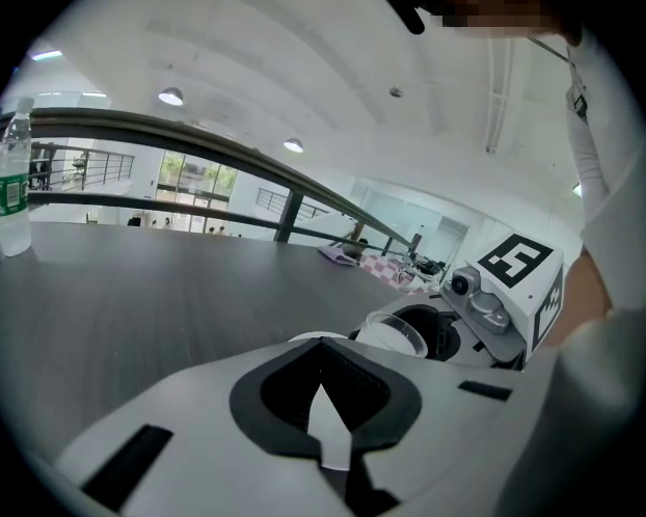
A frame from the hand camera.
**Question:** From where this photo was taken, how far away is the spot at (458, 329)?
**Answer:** 0.104 metres.

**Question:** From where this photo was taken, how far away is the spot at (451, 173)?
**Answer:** 2.415 metres.

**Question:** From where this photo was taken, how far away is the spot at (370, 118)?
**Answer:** 3.081 metres.

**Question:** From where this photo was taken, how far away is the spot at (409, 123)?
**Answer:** 2.645 metres.

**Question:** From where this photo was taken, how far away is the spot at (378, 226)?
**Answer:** 1.331 metres.

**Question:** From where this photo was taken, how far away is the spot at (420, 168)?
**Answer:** 2.814 metres.

